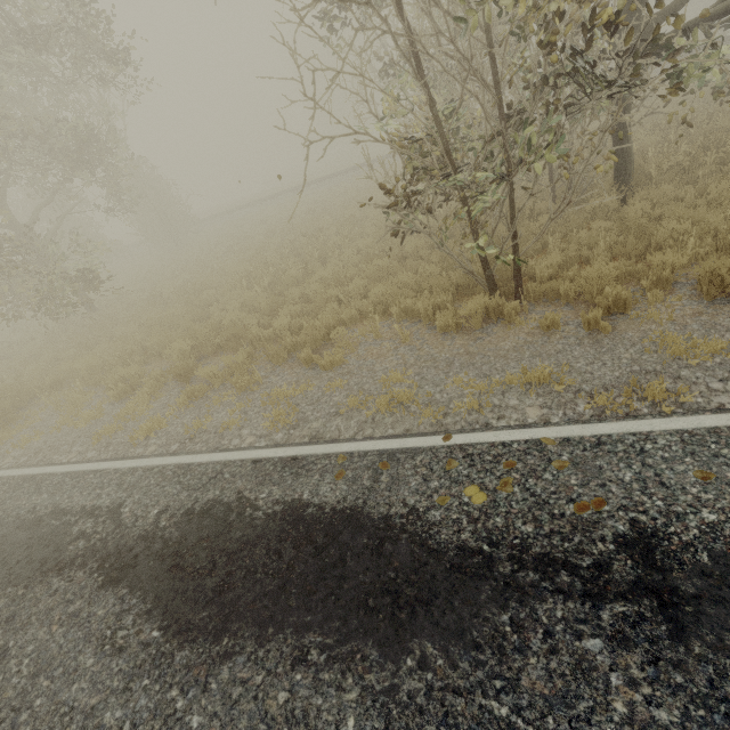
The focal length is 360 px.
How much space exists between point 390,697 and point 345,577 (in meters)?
0.91

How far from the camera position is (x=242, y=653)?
2.94 m

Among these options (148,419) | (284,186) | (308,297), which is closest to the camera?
(148,419)

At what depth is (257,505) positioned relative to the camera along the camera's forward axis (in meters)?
4.22

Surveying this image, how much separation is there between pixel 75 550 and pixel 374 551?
3.89m

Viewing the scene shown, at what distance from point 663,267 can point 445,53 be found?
4536mm

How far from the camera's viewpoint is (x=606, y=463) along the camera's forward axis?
3365mm

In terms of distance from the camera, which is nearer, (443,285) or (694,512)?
(694,512)

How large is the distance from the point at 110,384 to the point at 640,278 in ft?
36.0

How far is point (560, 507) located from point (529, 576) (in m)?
0.69

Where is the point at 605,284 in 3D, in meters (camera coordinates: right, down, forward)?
(3.63, -1.21, 5.51)

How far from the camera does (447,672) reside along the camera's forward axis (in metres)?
2.45

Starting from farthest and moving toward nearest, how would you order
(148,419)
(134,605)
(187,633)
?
1. (148,419)
2. (134,605)
3. (187,633)

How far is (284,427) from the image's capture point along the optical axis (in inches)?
220

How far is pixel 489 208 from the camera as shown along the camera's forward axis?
19.4ft

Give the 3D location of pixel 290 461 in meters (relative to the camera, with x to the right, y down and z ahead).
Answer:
(-0.96, 1.24, 4.71)

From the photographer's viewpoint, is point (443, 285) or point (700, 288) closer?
point (700, 288)

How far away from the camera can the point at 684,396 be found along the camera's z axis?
152 inches

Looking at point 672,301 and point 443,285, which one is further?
point 443,285

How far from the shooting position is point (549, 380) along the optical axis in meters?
4.70

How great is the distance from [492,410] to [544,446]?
906mm

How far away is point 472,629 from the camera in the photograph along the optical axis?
8.55ft

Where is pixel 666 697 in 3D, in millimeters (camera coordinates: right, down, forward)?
(1706, 1881, 2064)
